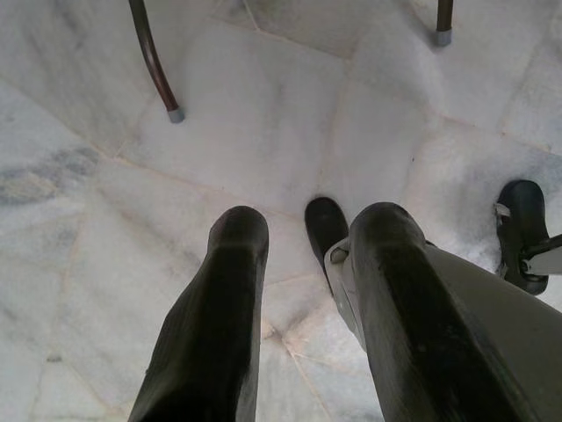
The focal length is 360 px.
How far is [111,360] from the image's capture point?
673 millimetres

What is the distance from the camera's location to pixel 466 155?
590 millimetres

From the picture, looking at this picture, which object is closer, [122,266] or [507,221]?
[507,221]

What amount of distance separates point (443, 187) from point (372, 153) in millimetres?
131

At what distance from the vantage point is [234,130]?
0.611m

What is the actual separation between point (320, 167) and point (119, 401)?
1.911 ft

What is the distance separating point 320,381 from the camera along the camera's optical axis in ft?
2.107

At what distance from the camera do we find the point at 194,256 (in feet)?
2.095

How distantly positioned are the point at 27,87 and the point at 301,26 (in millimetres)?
499

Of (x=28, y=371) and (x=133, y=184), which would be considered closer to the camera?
(x=133, y=184)

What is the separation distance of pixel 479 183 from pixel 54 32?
2.544 feet

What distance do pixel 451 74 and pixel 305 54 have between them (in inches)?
9.52

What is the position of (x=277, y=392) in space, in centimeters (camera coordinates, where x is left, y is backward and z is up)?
(1.3, -65.2, -33.1)

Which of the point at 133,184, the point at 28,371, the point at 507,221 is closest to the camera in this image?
the point at 507,221

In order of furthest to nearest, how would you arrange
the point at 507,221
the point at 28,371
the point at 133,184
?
the point at 28,371 → the point at 133,184 → the point at 507,221

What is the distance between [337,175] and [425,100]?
188 millimetres

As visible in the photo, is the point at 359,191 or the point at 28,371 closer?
the point at 359,191

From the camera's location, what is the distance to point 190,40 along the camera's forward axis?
23.66 inches

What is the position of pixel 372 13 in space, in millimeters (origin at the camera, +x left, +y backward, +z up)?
(-144, -577, 323)

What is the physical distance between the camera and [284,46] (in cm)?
59.2

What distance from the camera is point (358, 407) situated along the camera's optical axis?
640 mm

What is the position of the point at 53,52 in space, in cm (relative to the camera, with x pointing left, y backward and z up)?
(40.8, -62.4, 28.1)

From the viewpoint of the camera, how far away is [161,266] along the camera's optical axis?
2.119ft
